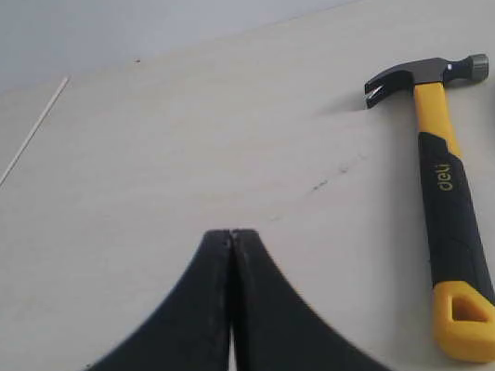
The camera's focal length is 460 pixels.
- What distance is the hammer at pixel column 472, row 333 from the robot's fingertips? Tell me briefly.
- Close to 17.8 cm.
